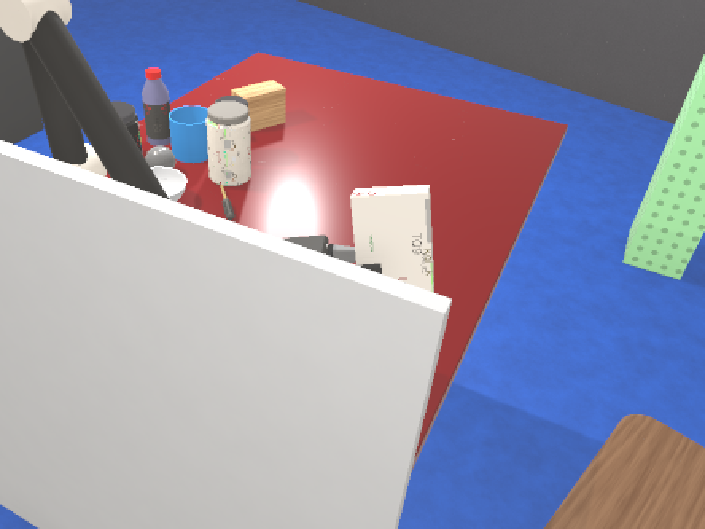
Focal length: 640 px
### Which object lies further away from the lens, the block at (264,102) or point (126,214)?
block at (264,102)

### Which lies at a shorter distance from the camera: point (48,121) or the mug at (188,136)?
point (48,121)

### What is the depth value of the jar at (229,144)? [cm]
114.0

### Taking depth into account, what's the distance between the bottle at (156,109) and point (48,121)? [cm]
41.0

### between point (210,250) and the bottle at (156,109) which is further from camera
bottle at (156,109)

